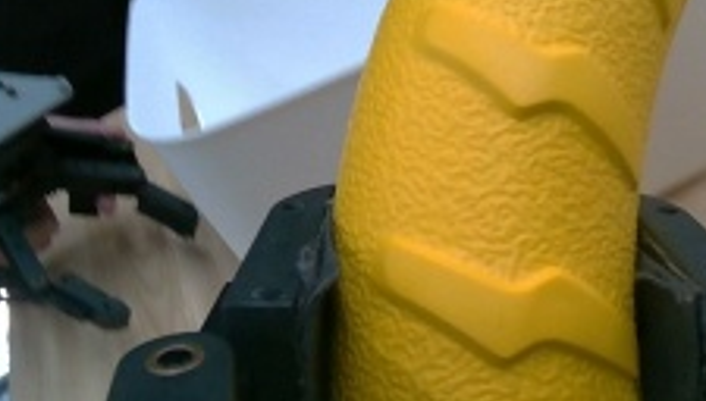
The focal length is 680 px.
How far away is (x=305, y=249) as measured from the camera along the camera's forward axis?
0.08 m

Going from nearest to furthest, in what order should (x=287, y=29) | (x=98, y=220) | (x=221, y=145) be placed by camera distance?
(x=221, y=145) < (x=287, y=29) < (x=98, y=220)

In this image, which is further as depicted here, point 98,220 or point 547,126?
point 98,220

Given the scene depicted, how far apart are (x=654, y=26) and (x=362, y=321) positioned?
1.90 inches

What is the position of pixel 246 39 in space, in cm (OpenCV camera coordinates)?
(-6.2, -9.5, 41.0)

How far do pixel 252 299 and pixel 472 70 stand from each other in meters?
0.03

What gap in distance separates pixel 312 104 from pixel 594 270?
7.12 inches

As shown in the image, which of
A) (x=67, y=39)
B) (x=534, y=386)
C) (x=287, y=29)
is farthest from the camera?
(x=67, y=39)

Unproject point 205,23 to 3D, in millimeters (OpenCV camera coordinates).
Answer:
(-82, -100, 394)

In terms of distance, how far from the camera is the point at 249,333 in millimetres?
73

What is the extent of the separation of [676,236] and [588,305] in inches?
0.73

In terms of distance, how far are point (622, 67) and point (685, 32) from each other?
21.5 centimetres

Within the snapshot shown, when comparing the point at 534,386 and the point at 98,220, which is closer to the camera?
the point at 534,386

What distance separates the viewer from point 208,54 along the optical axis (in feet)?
1.32

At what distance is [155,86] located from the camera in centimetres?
30.6

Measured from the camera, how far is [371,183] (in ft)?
0.26

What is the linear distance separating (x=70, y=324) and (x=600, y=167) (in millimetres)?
421

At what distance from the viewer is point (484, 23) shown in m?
0.07

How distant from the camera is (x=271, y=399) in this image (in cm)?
7.4

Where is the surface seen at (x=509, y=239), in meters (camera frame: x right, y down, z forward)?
(0.017, 0.004, 0.071)

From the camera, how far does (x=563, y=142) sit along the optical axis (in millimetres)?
72

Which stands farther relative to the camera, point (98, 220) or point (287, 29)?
point (98, 220)

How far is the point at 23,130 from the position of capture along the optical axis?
37.2cm
